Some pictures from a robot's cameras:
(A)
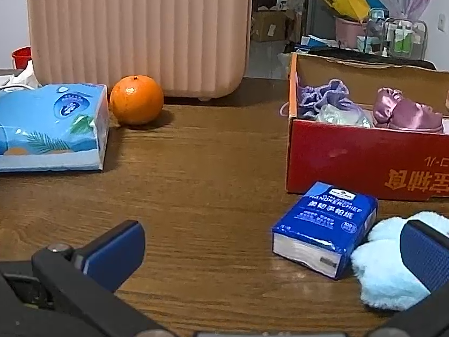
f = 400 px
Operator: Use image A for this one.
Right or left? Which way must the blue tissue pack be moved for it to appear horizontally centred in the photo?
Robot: Left
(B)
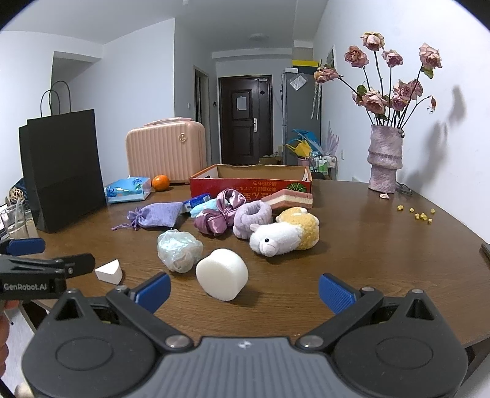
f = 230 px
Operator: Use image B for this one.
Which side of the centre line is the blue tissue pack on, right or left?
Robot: Left
